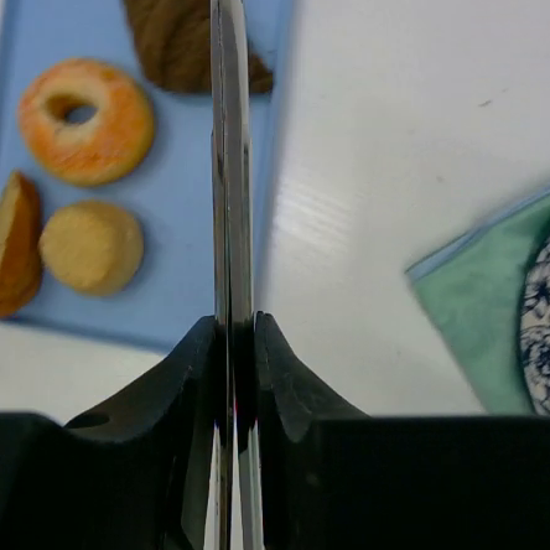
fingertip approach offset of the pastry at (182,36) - 19.9 cm.
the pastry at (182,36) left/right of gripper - Left.
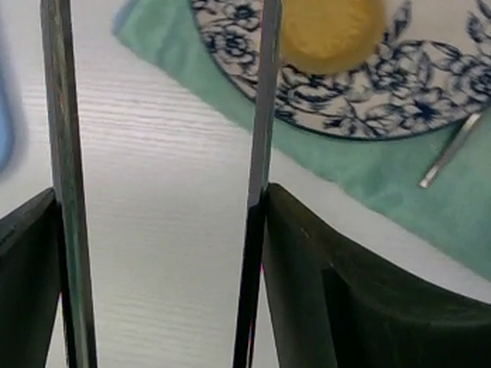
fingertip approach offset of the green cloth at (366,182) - 10.1 cm.
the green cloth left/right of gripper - Right.
